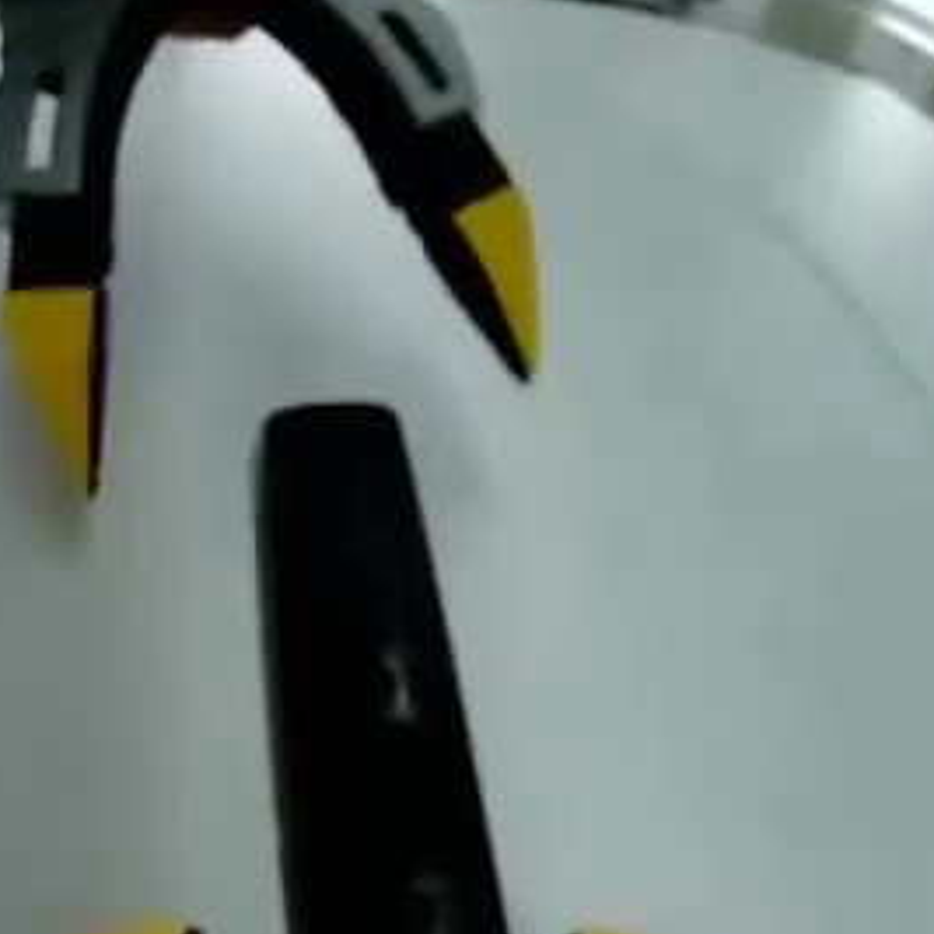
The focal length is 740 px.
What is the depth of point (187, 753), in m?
0.153
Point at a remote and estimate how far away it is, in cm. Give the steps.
Position in the image: (369, 694)
Edges: (273, 734), (458, 701)
Span in the image = sqrt((458 - 273)^2 + (734 - 701)^2) = 188 px
True span: about 3.9 cm
Depth = focal length * true span / span in the image = 740 * 3.9 / 188 = 15.4 cm
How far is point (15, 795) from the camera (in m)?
0.144
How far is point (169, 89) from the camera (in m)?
0.368
